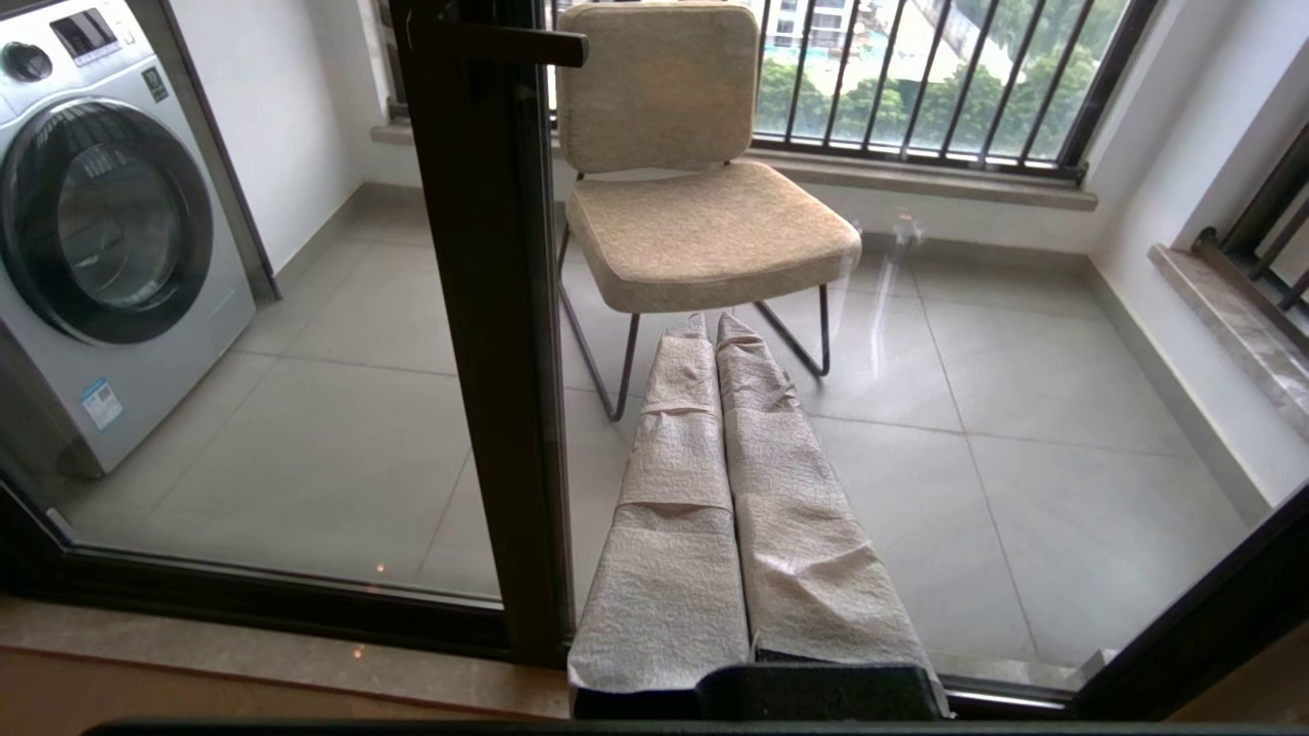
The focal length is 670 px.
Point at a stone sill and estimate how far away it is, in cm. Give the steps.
Position in the image: (1270, 359)
Endpoints: (1225, 349), (1263, 316)
Apparent span = √((1263 − 1225)² + (349 − 316)²) = 50 px
Physical span ≈ 11.3 cm
Depth = focal length × physical span ÷ apparent span = 670 × 11.3 ÷ 50 = 151.4 cm
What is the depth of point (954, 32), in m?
1.883
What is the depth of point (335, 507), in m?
1.423
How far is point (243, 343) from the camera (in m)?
1.764
